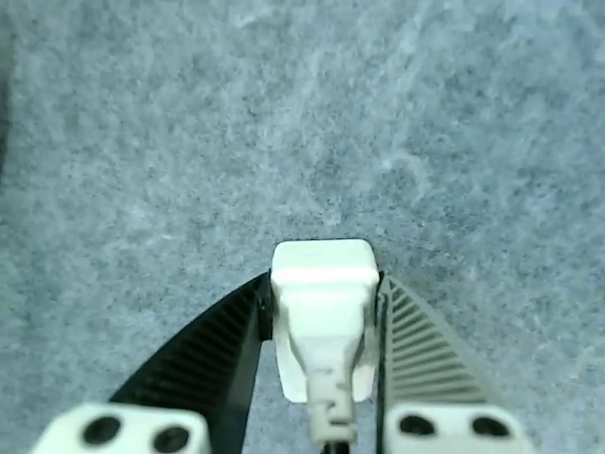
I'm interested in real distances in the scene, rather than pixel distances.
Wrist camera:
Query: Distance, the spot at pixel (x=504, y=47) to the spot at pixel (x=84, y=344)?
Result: 0.140 m
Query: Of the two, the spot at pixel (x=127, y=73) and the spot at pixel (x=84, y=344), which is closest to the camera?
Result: The spot at pixel (x=127, y=73)
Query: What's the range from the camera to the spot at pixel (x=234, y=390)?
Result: 0.092 m
